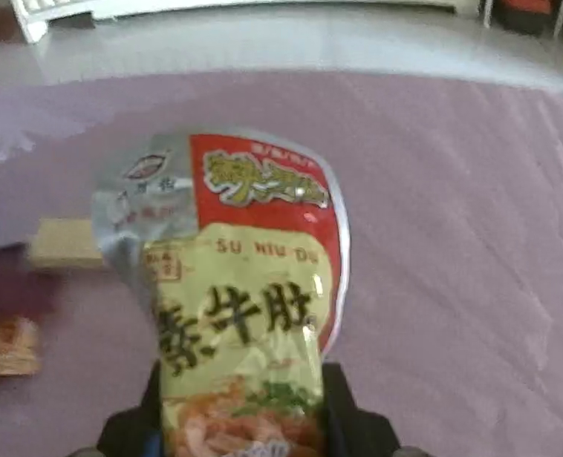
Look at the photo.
distance the pouch at (x=245, y=339) to the cloth at (x=504, y=273) (inches):
9.3
the cloth at (x=504, y=273) distance to camera (inches):
10.9
the pouch at (x=245, y=339) distance from viewpoint (inches):
4.0
the point at (x=148, y=64) depth (from camera) (inches):
51.4
